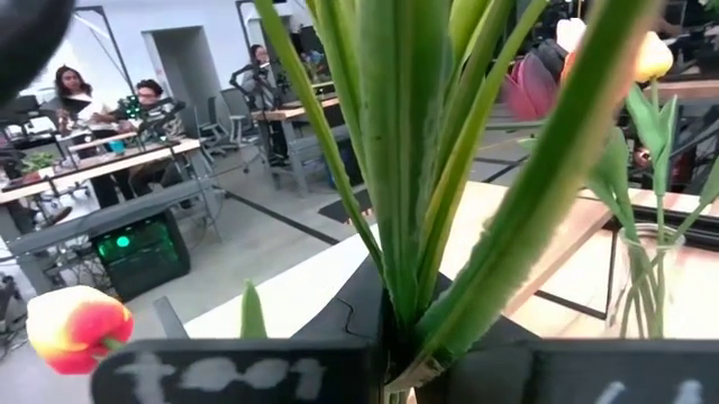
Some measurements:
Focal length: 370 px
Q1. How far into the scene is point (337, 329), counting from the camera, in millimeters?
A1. 62

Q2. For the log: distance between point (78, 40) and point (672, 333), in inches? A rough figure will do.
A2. 184

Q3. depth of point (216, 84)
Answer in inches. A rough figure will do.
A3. 159

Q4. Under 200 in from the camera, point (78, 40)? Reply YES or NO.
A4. YES

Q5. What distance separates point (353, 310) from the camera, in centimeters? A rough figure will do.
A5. 7

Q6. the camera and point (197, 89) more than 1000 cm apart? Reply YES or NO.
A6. NO

